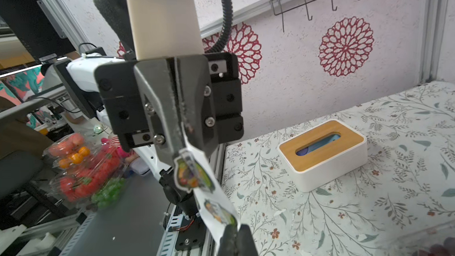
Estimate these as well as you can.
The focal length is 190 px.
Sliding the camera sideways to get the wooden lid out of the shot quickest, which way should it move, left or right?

Left

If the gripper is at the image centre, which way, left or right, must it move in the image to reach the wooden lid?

Right

